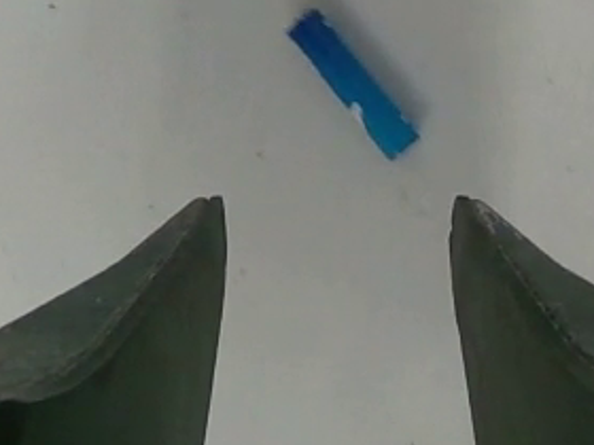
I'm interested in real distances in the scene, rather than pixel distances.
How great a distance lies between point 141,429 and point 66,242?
0.512 feet

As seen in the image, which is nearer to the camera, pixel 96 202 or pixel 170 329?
pixel 170 329

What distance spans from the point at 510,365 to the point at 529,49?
12.2 centimetres

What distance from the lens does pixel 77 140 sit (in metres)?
0.234

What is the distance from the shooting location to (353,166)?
8.58 inches

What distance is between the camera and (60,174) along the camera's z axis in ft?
0.779

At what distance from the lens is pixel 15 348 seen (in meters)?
0.087

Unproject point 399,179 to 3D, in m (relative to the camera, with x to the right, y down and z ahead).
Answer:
(0.027, -0.012, 0.216)

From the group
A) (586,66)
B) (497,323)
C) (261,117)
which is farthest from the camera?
(261,117)

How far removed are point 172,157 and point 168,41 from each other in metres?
0.032

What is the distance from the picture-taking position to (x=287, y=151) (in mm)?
221

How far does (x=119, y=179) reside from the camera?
0.767 ft

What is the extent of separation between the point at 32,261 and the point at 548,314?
0.607 ft

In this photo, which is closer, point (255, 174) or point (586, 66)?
point (586, 66)

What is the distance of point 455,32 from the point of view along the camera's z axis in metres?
0.204

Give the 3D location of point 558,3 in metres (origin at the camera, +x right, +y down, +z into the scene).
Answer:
(0.065, -0.054, 0.197)

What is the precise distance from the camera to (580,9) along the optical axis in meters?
0.196

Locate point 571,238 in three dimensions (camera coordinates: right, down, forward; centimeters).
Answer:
(7.0, 0.4, 20.9)

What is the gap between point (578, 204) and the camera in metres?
0.207

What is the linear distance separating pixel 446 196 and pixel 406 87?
0.030m

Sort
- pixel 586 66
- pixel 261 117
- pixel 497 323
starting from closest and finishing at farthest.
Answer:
pixel 497 323, pixel 586 66, pixel 261 117

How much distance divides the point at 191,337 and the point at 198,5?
4.76 inches

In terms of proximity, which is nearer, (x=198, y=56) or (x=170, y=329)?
(x=170, y=329)
